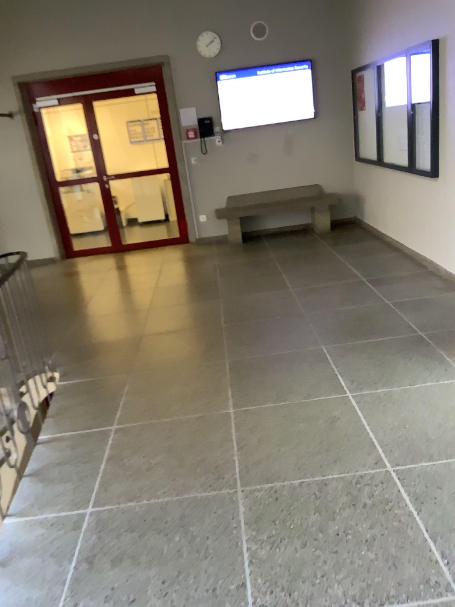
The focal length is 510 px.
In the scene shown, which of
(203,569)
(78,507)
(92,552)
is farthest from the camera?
(78,507)

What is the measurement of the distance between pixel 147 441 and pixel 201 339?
1.33 meters

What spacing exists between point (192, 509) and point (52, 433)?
1119 millimetres

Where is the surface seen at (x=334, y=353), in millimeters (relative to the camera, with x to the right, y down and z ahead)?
(735, 385, 3465)

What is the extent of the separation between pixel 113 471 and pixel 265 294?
2.62 metres

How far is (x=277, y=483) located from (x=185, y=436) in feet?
2.15

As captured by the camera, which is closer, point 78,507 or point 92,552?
point 92,552

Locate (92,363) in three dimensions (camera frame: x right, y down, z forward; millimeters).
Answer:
(-1004, 494, 3805)

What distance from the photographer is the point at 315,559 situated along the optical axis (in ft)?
6.16

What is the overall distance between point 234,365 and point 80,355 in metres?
1.28

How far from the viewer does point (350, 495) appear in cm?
216

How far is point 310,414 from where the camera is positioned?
279 cm

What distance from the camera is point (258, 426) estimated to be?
2.75m

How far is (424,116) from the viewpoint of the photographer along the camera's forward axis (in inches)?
176

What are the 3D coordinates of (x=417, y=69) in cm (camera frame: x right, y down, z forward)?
(169, -202, 449)

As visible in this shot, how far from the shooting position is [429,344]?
341cm

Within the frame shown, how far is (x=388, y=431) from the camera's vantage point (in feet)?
8.35

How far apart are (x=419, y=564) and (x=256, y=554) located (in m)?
0.59

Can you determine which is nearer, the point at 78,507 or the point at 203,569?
the point at 203,569

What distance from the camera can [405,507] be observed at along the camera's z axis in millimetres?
2061

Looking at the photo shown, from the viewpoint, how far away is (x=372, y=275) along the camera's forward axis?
490 cm

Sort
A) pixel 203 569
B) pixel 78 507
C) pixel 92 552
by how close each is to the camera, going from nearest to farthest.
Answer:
pixel 203 569 → pixel 92 552 → pixel 78 507
